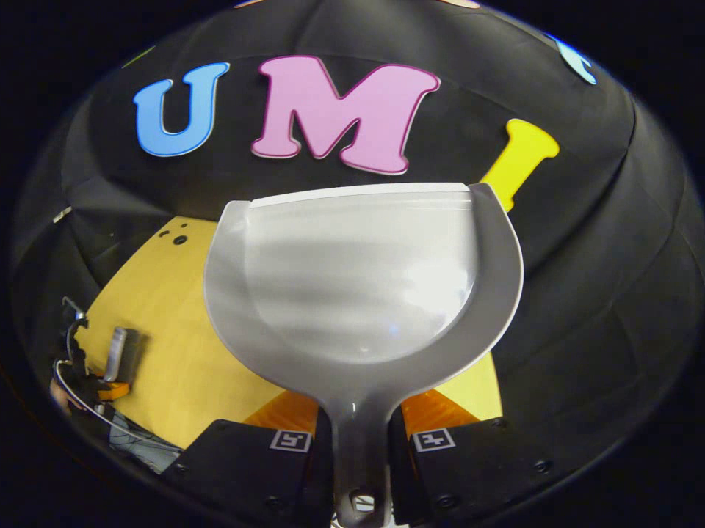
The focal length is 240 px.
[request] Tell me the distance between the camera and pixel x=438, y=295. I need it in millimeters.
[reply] 149 millimetres, roughly.
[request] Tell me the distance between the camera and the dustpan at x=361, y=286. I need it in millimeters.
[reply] 159 millimetres, roughly.
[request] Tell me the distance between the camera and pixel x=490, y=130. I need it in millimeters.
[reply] 255 millimetres, roughly.
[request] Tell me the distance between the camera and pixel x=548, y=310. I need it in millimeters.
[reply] 449 millimetres, roughly.
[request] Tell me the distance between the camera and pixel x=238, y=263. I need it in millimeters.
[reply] 162 millimetres, roughly.
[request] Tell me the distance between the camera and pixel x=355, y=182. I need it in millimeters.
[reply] 376 millimetres, roughly.
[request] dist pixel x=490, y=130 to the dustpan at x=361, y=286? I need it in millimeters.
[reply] The distance is about 333 millimetres.
